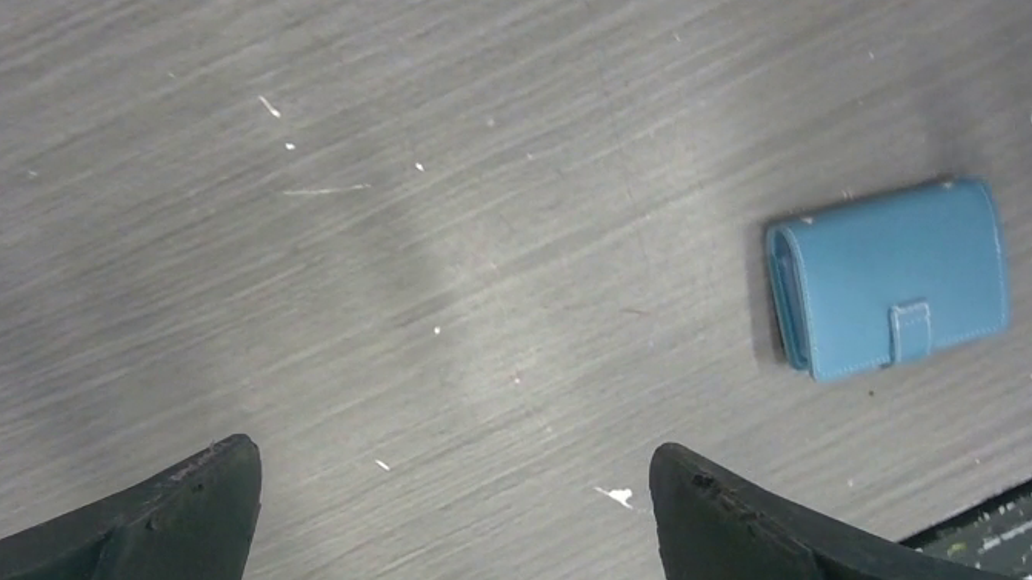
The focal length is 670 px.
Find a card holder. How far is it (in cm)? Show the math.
Position in the image: (886, 262)
Opposite edges: (776, 306), (1004, 253)
Span in the image = √((1004 − 776)² + (306 − 253)²) = 234 px
Actual span ≈ 10.9 cm
Depth = focal length × actual span / span in the image = 670 × 10.9 / 234 = 31.2 cm
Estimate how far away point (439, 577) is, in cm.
33.4
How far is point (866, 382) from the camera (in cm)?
34.4
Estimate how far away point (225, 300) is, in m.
0.292
